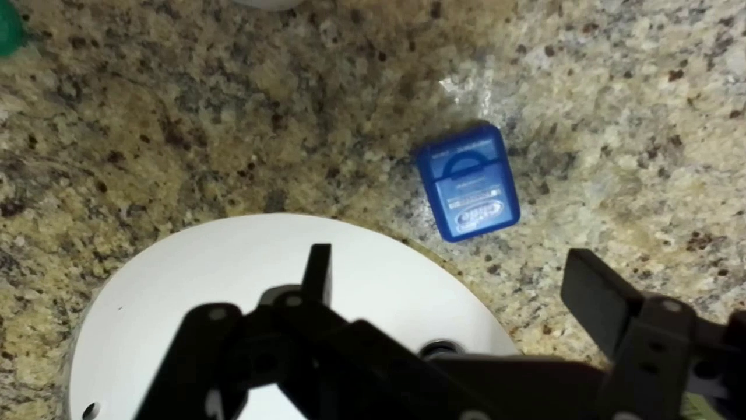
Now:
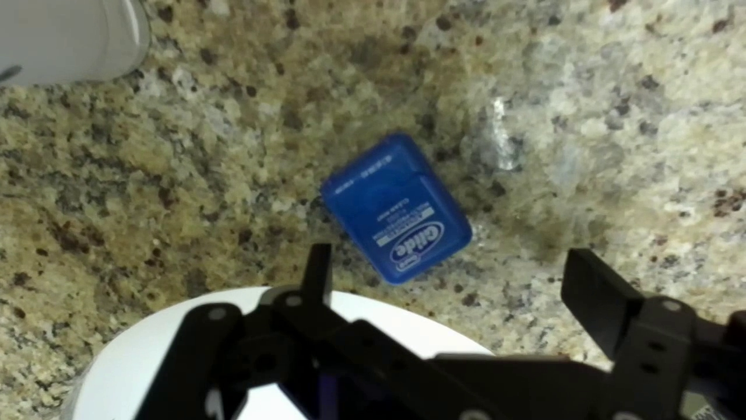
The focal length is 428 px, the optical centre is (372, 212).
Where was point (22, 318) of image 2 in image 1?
[102, 193]
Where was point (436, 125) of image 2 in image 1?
[516, 127]
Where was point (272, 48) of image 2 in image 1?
[412, 27]
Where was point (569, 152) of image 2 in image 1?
[605, 175]
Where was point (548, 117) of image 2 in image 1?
[599, 145]
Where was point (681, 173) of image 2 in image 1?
[674, 212]
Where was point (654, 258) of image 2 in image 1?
[635, 269]
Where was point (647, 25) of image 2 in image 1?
[688, 99]
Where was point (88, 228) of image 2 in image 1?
[197, 129]
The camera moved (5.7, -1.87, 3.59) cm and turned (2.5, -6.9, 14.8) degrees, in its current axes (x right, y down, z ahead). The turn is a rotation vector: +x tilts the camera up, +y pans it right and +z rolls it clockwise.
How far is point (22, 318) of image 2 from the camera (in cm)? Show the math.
Match in image 1: (102, 193)
Lens distortion: small
With the camera's turn undone = (102, 193) rotated by (-2.5, 6.9, -14.8) degrees = (174, 271)
Parallax in x = 174 - 22 = 152 px
Pixels from centre = 174 - 372 = -198 px
Depth = (focal length · move right - pixels from centre · move ahead) / parallax = (428 · 5.7 - (-198) · 3.59) / 152 = (2439.6 - (-710.82)) / 152 = 3150.42 / 152 = 20.7 cm
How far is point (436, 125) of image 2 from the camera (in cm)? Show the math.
Match in image 1: (516, 127)
Lens distortion: small
With the camera's turn undone = (516, 127) rotated by (-2.5, 6.9, -14.8) degrees = (548, 101)
Parallax in x = 548 - 436 = 112 px
Pixels from centre = 548 - 372 = 176 px
Depth = (focal length · move right - pixels from centre · move ahead) / parallax = (428 · 5.7 - 176 · 3.59) / 112 = (2439.6 - 631.84) / 112 = 1807.76 / 112 = 16.1 cm
